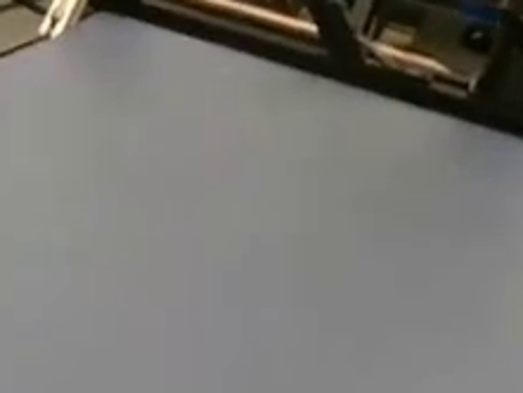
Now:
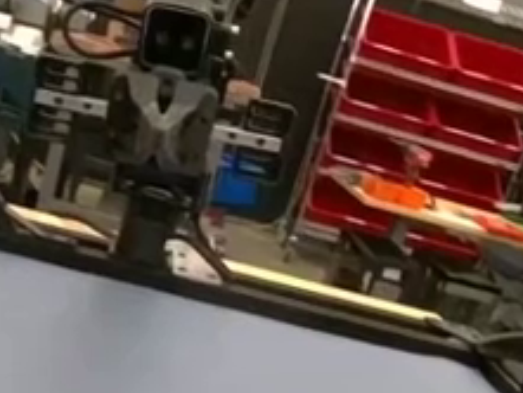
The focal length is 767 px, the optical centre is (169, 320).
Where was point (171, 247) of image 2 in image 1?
out of view
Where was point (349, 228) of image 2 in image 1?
out of view
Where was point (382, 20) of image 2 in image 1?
out of view
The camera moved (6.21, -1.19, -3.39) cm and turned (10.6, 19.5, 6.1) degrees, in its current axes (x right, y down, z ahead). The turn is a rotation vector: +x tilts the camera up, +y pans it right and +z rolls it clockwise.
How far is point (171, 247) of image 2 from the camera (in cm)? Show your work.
Same point in image 1: out of view, so can't triangulate
Depth ≈ 75.5 cm
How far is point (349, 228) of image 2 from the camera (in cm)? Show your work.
Same point in image 1: out of view, so can't triangulate
Depth ≈ 300.9 cm
